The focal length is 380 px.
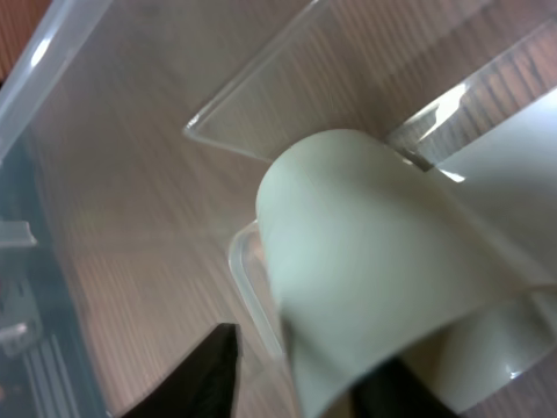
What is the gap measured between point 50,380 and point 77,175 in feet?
0.535

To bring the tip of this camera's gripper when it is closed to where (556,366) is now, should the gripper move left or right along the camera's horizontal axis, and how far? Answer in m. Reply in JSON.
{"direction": "right", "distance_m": 0.104}

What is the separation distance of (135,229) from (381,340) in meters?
0.230

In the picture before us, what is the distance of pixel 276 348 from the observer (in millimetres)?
207

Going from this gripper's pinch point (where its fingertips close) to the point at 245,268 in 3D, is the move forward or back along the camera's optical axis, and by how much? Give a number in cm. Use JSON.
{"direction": "forward", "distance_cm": 12.2}

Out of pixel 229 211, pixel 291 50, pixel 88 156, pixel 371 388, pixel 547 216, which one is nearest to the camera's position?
pixel 371 388

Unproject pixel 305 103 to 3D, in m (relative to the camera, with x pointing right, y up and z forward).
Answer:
(0.014, 0.055, 0.195)

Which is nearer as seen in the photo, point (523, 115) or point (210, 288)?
point (523, 115)

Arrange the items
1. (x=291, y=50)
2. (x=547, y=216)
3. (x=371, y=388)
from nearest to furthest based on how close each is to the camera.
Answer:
1. (x=371, y=388)
2. (x=547, y=216)
3. (x=291, y=50)

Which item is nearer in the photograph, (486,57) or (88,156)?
(486,57)

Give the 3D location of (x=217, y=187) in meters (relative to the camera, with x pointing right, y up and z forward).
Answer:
(-0.036, 0.013, 0.228)

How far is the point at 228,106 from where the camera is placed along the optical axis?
22.2 centimetres

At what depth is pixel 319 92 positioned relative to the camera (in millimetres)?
191

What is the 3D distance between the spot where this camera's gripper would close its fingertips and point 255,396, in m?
0.141

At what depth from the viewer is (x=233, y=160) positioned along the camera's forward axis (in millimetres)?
221

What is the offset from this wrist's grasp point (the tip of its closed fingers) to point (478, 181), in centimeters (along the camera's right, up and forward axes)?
(8.0, 4.6, 5.7)

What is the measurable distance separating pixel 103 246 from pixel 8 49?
0.762ft

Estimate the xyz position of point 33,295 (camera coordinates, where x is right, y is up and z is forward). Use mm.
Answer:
(-196, -69, 303)

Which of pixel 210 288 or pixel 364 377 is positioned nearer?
pixel 364 377

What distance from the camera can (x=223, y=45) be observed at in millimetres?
224

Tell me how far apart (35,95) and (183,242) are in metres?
0.172

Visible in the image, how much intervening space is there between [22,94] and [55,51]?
13mm

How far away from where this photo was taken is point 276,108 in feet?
0.671

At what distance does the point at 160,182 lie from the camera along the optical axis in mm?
254

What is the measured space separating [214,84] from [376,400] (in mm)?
203

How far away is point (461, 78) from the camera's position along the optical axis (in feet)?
0.511

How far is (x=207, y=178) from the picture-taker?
23.2cm
